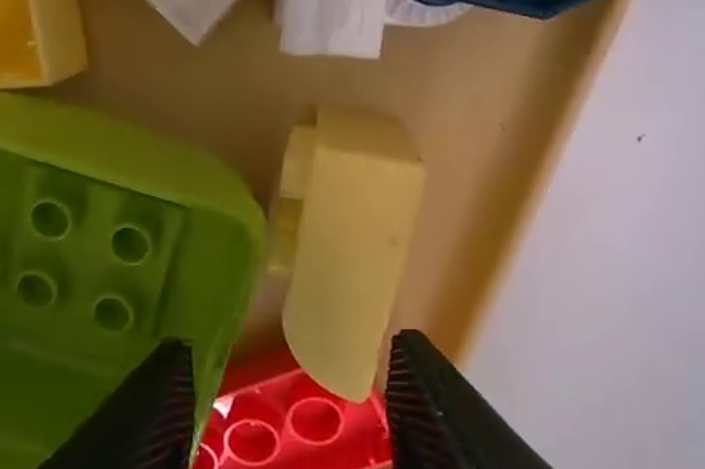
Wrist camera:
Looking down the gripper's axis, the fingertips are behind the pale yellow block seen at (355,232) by 21 mm.
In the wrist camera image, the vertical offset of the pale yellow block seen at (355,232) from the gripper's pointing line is 10 mm up.
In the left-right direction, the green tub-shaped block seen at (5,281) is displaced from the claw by 59 mm to the left.
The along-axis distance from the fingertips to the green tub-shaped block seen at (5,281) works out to 33 mm.
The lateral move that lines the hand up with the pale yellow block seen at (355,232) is 11 mm to the right.
